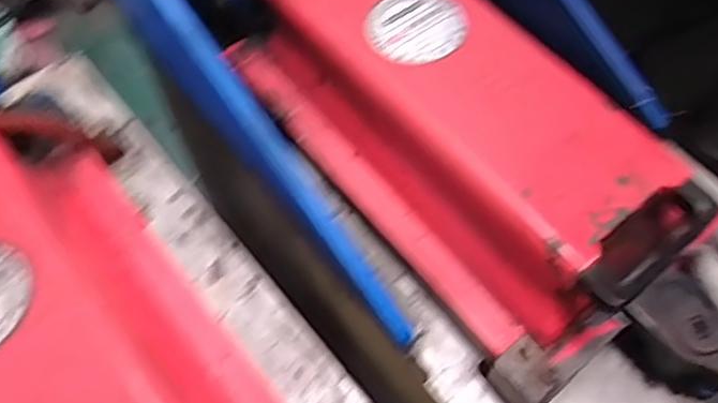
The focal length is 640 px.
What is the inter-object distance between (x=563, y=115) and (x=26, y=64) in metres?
1.706

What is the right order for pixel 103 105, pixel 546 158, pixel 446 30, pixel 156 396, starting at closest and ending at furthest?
pixel 156 396 < pixel 546 158 < pixel 446 30 < pixel 103 105

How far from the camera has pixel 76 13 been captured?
2043 mm

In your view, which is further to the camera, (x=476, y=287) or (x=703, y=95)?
(x=703, y=95)

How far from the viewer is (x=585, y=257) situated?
52.3cm

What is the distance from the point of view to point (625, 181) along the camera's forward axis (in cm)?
55.2

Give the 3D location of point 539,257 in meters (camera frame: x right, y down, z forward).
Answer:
(0.154, 0.047, 0.539)

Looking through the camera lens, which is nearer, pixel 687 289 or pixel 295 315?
pixel 687 289

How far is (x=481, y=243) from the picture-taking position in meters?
0.587

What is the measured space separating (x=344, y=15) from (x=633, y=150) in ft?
1.033

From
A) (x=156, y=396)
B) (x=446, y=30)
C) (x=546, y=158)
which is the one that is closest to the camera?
(x=156, y=396)

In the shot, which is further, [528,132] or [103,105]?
[103,105]

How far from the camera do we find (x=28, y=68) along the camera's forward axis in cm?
182.7

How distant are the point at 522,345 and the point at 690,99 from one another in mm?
679

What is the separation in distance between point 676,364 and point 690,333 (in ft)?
0.113

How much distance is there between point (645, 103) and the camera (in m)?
0.717

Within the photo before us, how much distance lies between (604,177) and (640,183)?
3.1 centimetres

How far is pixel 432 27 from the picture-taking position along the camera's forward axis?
63.6 centimetres

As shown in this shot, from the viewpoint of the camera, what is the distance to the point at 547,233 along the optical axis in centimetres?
54.1

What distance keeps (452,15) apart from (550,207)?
0.227m

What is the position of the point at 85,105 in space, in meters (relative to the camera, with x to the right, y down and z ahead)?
(-0.325, -0.116, 0.774)

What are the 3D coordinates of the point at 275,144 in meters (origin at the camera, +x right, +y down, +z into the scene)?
(-0.076, -0.054, 0.599)

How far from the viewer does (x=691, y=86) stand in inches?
39.48
